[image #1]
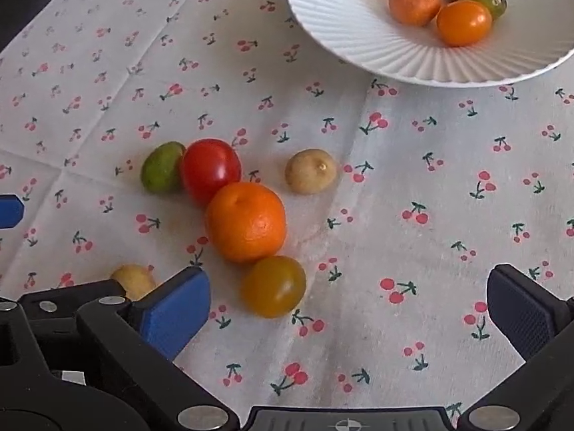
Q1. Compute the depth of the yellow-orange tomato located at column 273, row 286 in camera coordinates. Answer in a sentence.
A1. The camera depth at the yellow-orange tomato located at column 273, row 286 is 9 inches.

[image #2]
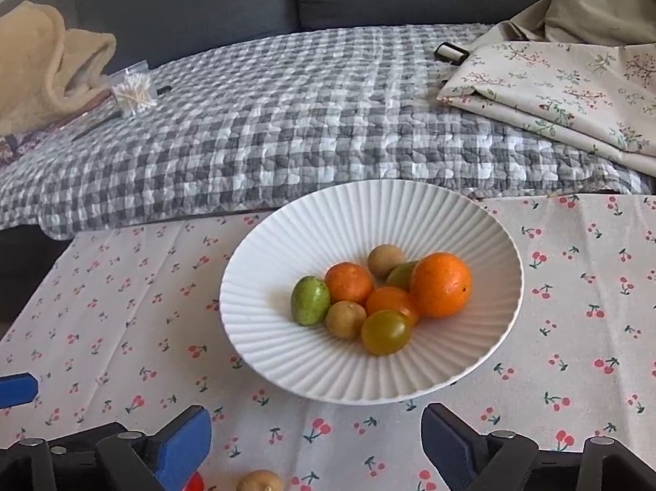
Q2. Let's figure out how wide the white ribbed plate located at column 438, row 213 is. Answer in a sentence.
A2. From the image, the width of the white ribbed plate located at column 438, row 213 is estimated at 8 inches.

